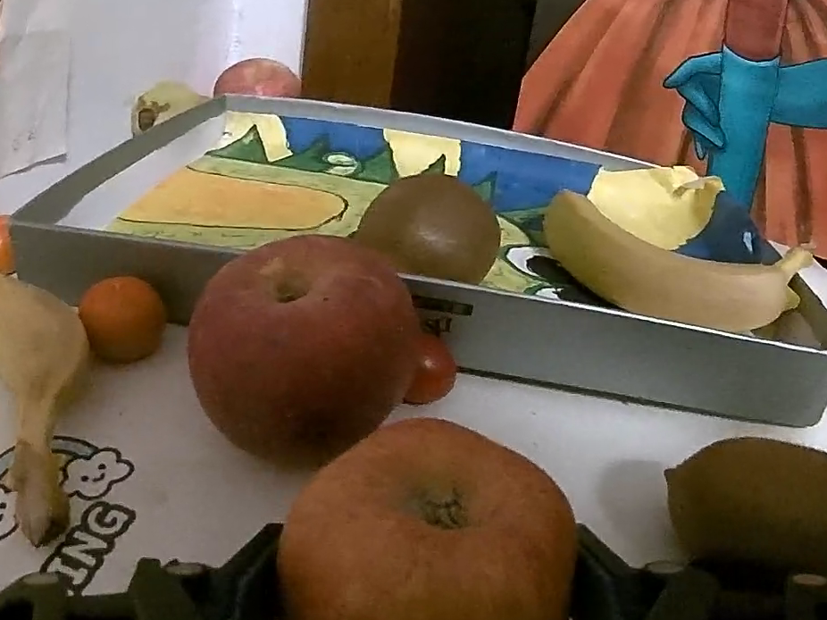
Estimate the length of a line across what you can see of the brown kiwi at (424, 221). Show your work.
Real span ≈ 5.4 cm
Edges: (382, 192), (491, 267)
Span in the image = √((491 − 382)² + (267 − 192)²) = 132 px
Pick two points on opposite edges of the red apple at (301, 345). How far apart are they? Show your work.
Real span ≈ 6.5 cm
Edges: (204, 412), (399, 279)
Span in the image = √((399 − 204)² + (412 − 279)²) = 236 px
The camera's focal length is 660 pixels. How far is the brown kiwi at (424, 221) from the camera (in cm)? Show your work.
Depth = focal length × real span ÷ span in the image = 660 × 5.4 ÷ 132 = 27.0 cm
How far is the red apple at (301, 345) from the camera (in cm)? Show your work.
Depth = focal length × real span ÷ span in the image = 660 × 6.5 ÷ 236 = 18.2 cm
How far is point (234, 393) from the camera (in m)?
0.169
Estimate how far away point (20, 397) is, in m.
0.180
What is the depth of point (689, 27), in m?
0.615
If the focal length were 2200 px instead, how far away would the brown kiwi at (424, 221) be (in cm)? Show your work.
Depth = focal length × real span ÷ span in the image = 2200 × 5.4 ÷ 132 = 90.0 cm
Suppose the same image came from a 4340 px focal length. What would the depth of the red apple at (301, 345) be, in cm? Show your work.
Depth = focal length × real span ÷ span in the image = 4340 × 6.5 ÷ 236 = 119.5 cm
